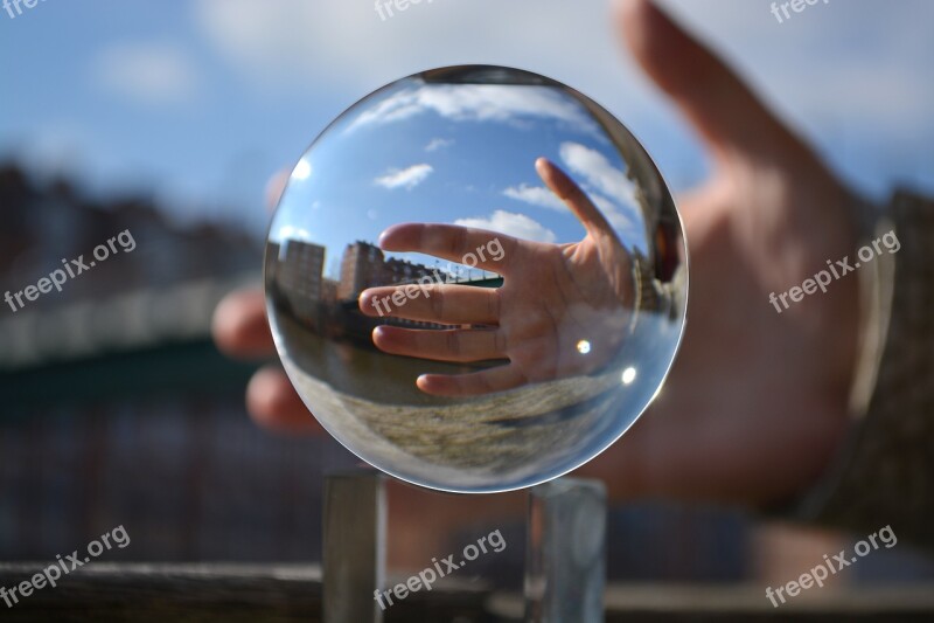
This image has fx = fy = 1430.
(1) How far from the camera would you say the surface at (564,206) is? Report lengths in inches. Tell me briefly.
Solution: In camera coordinates, the surface at (564,206) has a depth of 10.4 inches.
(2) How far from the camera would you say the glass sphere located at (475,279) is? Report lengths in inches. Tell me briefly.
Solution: In camera coordinates, the glass sphere located at (475,279) has a depth of 10.5 inches.
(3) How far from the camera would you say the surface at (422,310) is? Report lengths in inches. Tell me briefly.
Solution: In camera coordinates, the surface at (422,310) has a depth of 10.5 inches.
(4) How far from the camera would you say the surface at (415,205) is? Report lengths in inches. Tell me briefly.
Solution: In camera coordinates, the surface at (415,205) has a depth of 10.2 inches.
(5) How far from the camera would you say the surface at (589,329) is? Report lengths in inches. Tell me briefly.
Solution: In camera coordinates, the surface at (589,329) has a depth of 10.8 inches.
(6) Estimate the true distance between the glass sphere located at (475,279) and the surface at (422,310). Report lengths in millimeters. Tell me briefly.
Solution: From the glass sphere located at (475,279) to the surface at (422,310) it is 11 millimeters.
